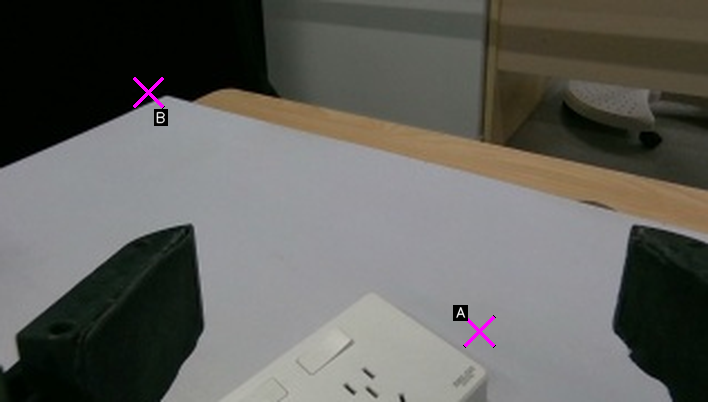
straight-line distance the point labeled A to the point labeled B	1157 mm
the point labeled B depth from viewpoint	1221 mm
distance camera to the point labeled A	285 mm
